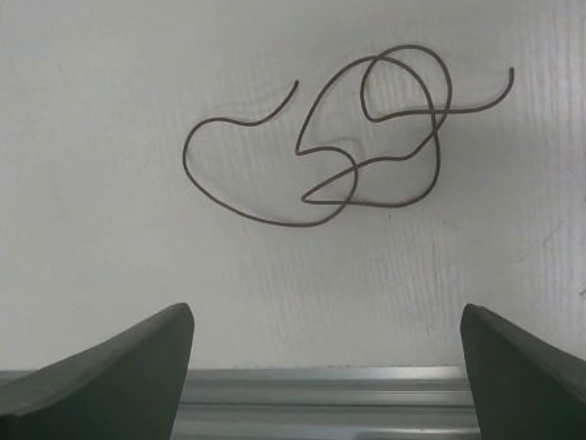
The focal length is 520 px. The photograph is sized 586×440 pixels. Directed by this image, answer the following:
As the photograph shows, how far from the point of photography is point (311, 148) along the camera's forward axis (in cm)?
27.0

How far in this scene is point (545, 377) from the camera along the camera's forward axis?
0.086 meters

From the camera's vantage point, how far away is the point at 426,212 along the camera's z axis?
10.16 inches

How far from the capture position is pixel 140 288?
1.079 ft

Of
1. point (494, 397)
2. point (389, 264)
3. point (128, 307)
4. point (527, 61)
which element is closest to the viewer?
point (494, 397)

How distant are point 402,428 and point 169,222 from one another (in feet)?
0.603

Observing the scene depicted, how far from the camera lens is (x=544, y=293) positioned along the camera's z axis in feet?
0.815

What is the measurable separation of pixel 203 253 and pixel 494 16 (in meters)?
0.196

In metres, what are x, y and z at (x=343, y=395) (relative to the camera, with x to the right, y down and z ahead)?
(0.030, 0.106, 0.302)

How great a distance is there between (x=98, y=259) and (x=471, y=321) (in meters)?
0.263

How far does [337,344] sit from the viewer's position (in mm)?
293

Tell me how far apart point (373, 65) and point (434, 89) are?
3.1cm

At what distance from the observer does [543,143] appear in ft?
0.764

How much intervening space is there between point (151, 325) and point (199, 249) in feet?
0.619

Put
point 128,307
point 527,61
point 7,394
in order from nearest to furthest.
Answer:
1. point 7,394
2. point 527,61
3. point 128,307

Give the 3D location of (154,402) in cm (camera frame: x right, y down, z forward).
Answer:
(-3.2, 4.2, 11.7)

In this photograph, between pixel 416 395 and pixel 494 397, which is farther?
pixel 416 395

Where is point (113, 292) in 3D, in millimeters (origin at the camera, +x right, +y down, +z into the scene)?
(-115, 47, 337)

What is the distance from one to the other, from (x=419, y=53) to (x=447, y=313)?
13.2 centimetres

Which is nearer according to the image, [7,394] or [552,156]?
[7,394]

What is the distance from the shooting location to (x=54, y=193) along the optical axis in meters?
0.332

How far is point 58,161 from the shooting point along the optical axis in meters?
0.324

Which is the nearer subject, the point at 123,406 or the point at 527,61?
the point at 123,406
